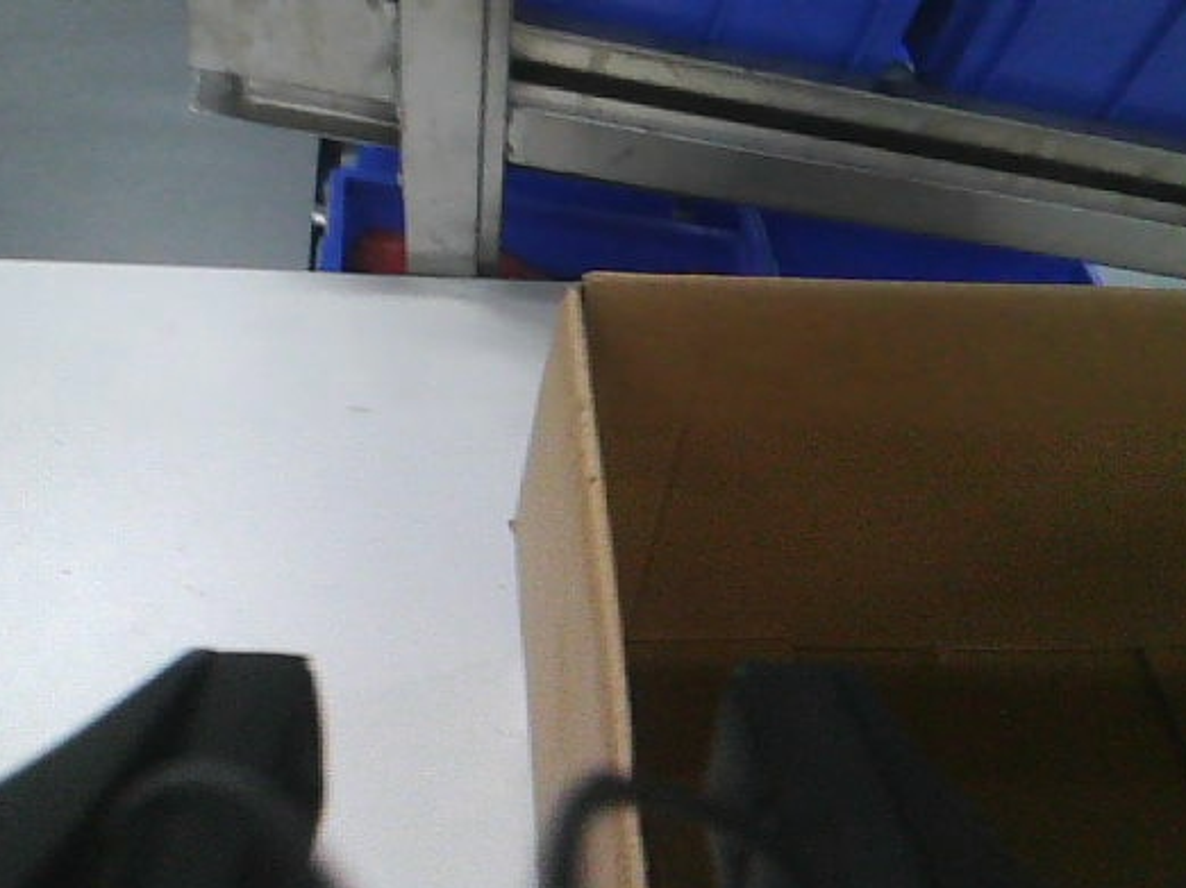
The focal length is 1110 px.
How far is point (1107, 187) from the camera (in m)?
0.738
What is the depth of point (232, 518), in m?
0.611
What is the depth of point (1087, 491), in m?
0.459
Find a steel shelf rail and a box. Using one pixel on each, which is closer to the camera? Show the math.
Steel shelf rail: at (473, 89), depth ~ 67.0 cm
Box: at (964, 489), depth ~ 45.2 cm
Compare the depths: 45.2 < 67.0
Closer: box
